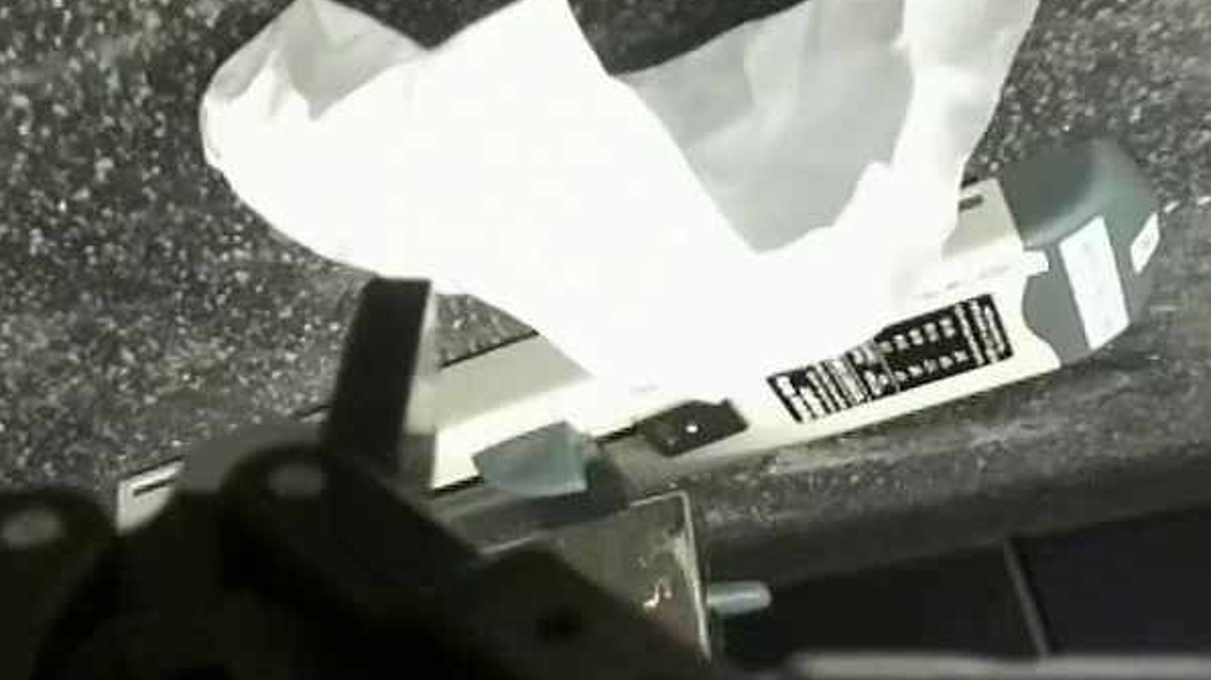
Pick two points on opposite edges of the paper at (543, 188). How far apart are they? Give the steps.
True size ≈ 13.4 cm
Endpoints: (275, 225), (981, 129)
Size in pixels = √((981 - 275)² + (225 - 129)²) = 712 px
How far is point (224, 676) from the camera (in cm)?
11.3
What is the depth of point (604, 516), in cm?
42.4
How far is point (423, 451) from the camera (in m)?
0.138
